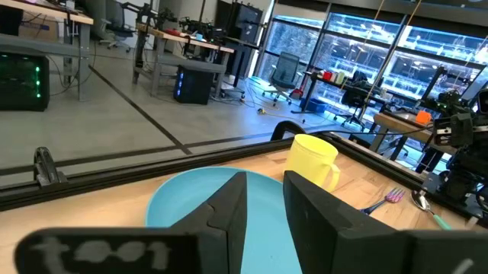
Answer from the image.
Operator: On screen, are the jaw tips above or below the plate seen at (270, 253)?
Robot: In the photo, the jaw tips are above the plate seen at (270, 253).
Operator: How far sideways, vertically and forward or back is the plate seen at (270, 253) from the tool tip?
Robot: Expressed in the hand's own frame, the displacement to the plate is 0.021 meters right, 0.189 meters down and 0.148 meters forward.
